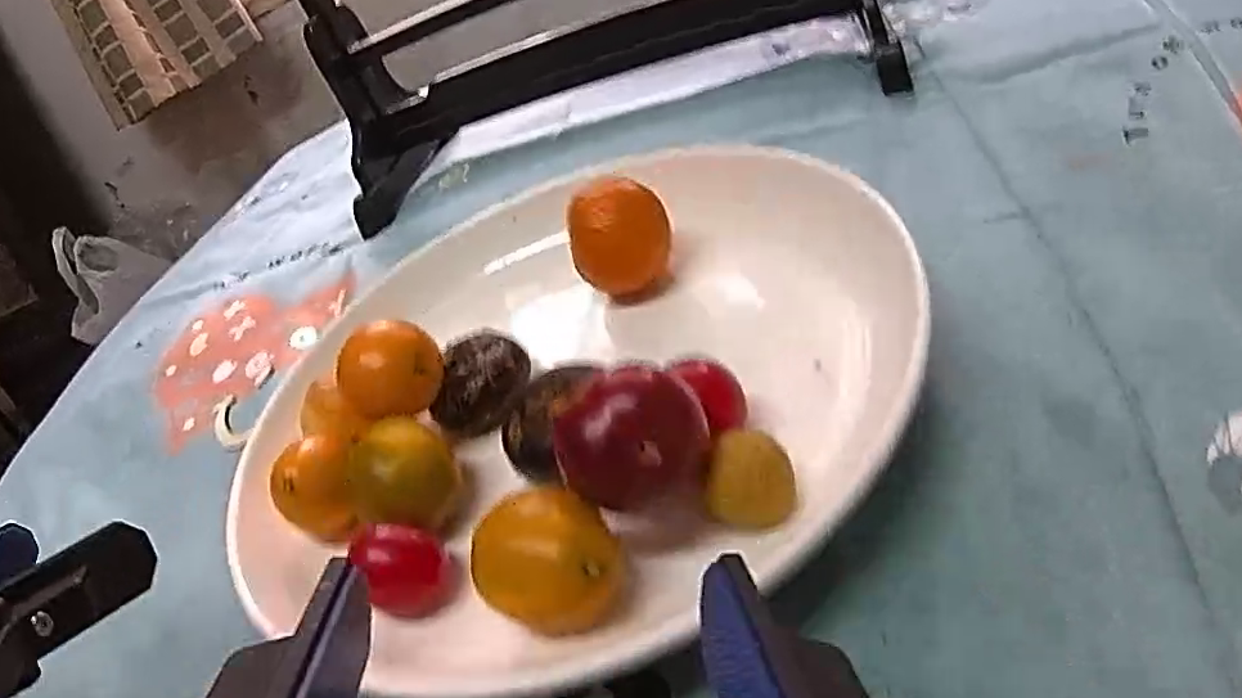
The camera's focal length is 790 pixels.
Is a gripper opening of 2 cm wide enough to fit around the dark fruit at pixel (633, 432)?
(A) Yes (B) No
=> (B) No
Direction in the image for moving the dark fruit at pixel (633, 432) to the white plate at pixel (797, 275)? Choose up or down.
(A) up (B) down
=> (A) up
